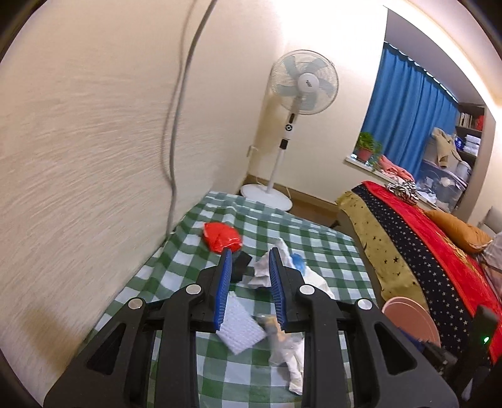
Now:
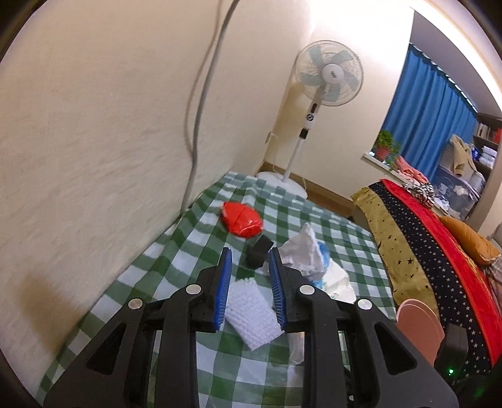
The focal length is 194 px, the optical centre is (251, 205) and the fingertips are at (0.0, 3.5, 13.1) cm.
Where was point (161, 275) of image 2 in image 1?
[152, 294]
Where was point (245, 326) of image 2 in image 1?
[227, 333]
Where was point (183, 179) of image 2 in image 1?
[165, 207]
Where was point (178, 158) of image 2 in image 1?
[158, 189]
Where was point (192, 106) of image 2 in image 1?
[166, 140]
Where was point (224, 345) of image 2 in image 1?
[211, 350]
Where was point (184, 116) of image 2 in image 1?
[160, 150]
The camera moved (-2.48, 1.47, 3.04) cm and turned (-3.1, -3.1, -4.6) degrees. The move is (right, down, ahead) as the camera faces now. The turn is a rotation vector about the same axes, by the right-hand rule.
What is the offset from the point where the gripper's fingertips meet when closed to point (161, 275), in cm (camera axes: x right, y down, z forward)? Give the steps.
Same point in image 1: (152, 294)
Lens distortion: too large to triangulate
Depth ~ 19.9 cm
Right of the camera ~ -10.5 cm
Down from the camera ~ 8.3 cm
Offset = (right, down, depth) - fingertips = (-10.5, 8.3, 19.9) - (0.0, 3.5, 13.1) = (-10.5, 4.8, 6.8) cm
Would the fingertips close on that exact spot? no
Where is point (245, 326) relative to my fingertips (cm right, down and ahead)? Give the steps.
Same point in image 1: (227, 333)
Lens distortion: too large to triangulate
Depth ~ 18.9 cm
Right of the camera ~ -0.7 cm
Down from the camera ~ 13.8 cm
Offset = (right, down, depth) - fingertips = (-0.7, 13.8, 18.9) - (0.0, 3.5, 13.1) = (-0.7, 10.3, 5.8) cm
Would the fingertips close on that exact spot? no
